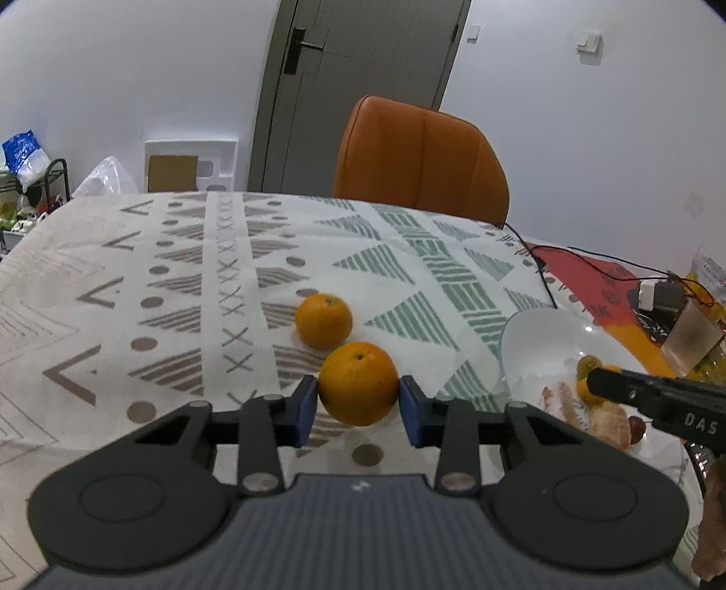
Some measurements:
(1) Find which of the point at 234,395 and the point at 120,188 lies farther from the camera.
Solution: point at 120,188
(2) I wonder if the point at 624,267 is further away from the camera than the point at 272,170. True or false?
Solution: false
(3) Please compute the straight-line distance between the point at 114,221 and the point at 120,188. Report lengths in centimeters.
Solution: 118.8
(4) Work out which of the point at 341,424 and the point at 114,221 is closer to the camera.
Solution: point at 341,424
